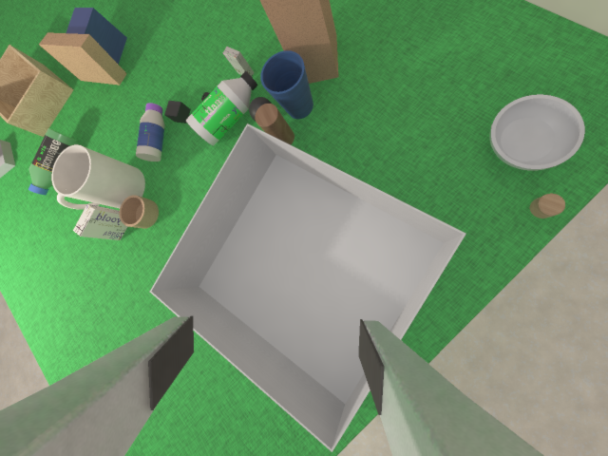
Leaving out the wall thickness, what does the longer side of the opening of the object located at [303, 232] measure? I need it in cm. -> about 30.2 cm
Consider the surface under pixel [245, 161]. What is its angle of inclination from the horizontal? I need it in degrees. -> about 90 degrees
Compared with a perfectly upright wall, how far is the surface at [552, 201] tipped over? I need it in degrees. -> about 90 degrees
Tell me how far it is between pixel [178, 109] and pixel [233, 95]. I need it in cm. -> about 13.5 cm
